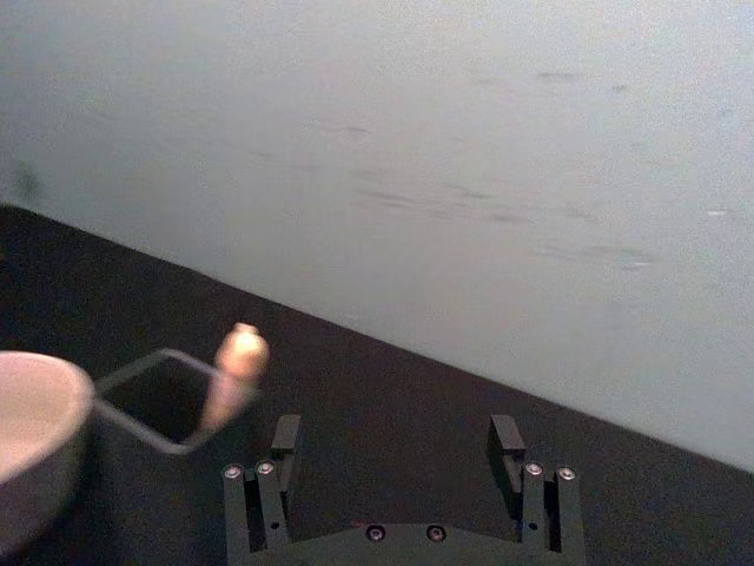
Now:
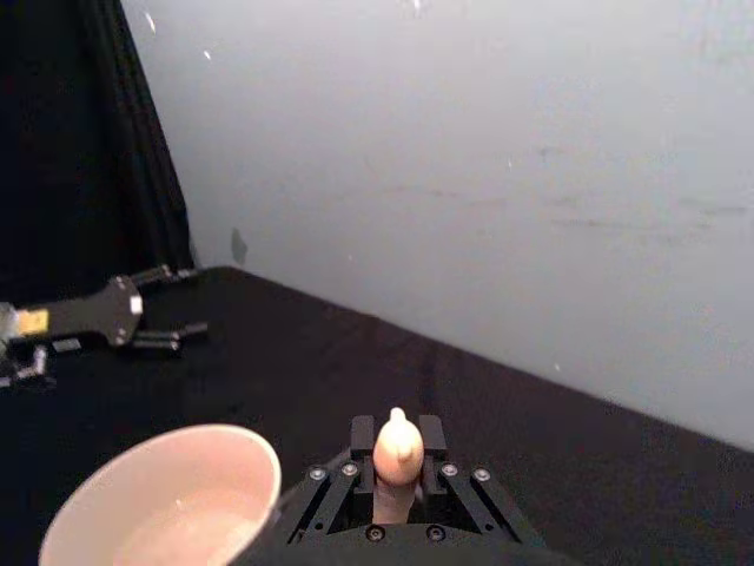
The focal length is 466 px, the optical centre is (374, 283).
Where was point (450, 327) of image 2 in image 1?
[262, 281]
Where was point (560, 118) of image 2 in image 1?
[368, 102]
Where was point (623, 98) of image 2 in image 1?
[415, 95]
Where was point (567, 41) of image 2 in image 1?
[378, 38]
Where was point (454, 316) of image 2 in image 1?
[266, 271]
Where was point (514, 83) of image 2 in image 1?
[334, 64]
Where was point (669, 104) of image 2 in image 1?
[445, 107]
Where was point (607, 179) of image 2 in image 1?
[399, 160]
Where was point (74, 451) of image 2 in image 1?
out of view
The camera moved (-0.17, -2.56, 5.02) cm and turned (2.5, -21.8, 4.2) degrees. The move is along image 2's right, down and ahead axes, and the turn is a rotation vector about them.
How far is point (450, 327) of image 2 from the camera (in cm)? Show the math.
Match in image 1: (262, 281)
Lens distortion: small
With the camera's turn undone = (262, 281) rotated by (-2.5, 21.8, -4.2) degrees = (443, 303)
Disparity in y = 303 - 327 = -24 px
Pixels from centre = 303 - 283 = 20 px
Depth = (focal length × move down - pixels from centre × move ahead) / disparity = (466 × (-2.56) - 20 × 5.02) / (-24) = (-1192.96 - 100.4) / (-24) = -1293.36 / (-24) = 53.9 cm
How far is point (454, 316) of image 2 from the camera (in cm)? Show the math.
Match in image 1: (266, 271)
Lens distortion: small
With the camera's turn undone = (266, 271) rotated by (-2.5, 21.8, -4.2) degrees = (446, 293)
Disparity in y = 293 - 316 = -23 px
Pixels from centre = 293 - 283 = 10 px
Depth = (focal length × move down - pixels from centre × move ahead) / disparity = (466 × (-2.56) - 10 × 5.02) / (-23) = (-1192.96 - 50.2) / (-23) = -1243.16 / (-23) = 54.1 cm
